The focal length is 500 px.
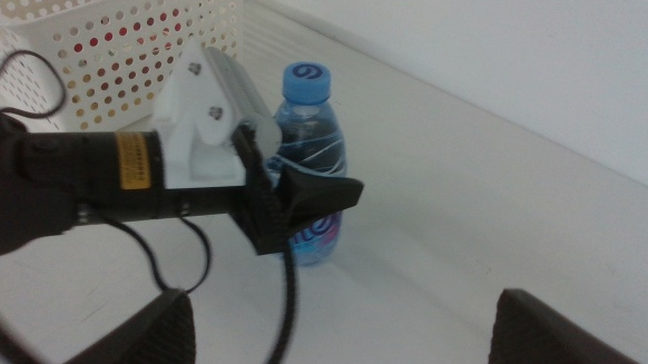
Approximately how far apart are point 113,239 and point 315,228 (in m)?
0.18

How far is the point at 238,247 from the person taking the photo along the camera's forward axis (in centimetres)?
42.1

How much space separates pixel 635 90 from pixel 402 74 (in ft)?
0.88

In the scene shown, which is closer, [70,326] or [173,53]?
[70,326]

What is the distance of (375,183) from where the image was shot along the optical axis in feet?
1.62

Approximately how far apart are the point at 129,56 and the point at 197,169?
0.891ft

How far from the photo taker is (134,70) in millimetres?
512

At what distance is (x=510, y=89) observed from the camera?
0.57m

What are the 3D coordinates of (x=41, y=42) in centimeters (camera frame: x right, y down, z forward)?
(-23.5, -11.6, 41.8)

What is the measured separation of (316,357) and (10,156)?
0.744 feet

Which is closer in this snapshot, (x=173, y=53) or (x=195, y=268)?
(x=195, y=268)

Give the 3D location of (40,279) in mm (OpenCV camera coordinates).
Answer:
(-218, 76, 384)

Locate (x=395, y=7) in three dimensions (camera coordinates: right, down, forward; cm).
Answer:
(8.7, -21.2, 61.9)

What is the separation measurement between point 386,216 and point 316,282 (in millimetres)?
100

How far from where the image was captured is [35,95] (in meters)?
0.48

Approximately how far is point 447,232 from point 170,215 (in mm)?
253

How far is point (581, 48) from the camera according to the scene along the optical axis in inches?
19.41

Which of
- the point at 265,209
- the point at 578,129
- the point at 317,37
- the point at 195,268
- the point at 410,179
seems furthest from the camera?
the point at 317,37

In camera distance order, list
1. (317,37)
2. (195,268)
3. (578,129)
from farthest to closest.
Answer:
(317,37), (578,129), (195,268)

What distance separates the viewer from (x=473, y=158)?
53.1 centimetres

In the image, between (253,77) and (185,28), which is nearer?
(185,28)

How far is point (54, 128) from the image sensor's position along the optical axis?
0.50m

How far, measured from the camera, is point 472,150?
1.774ft
